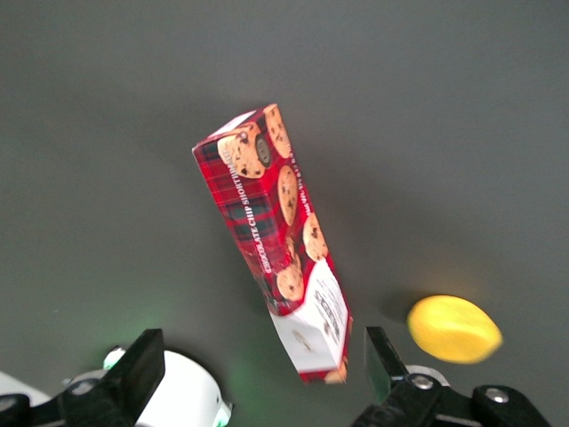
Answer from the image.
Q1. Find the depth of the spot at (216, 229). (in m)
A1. 0.375 m

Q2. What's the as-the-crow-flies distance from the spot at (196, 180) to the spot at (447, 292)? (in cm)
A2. 29.0 cm

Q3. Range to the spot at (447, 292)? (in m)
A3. 0.369 m

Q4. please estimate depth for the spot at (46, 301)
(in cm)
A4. 47.4 cm

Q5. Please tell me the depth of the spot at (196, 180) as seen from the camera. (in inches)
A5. 13.9 in

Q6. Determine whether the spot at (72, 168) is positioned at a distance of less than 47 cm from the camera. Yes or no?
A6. yes

